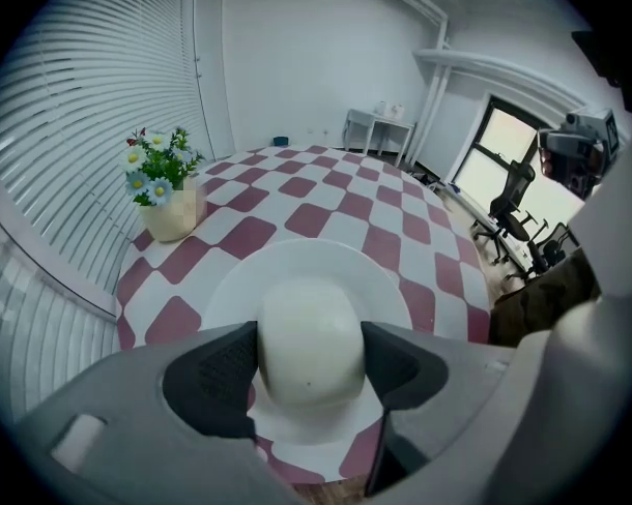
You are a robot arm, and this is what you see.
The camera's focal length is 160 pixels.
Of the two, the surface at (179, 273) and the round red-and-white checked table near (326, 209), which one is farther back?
the round red-and-white checked table near (326, 209)
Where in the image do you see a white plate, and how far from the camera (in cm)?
(379, 292), 10.9 cm
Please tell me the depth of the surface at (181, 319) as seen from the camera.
15.6 cm
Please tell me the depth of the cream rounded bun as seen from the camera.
7.3 cm
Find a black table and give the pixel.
I can't tell, because I don't see any black table.
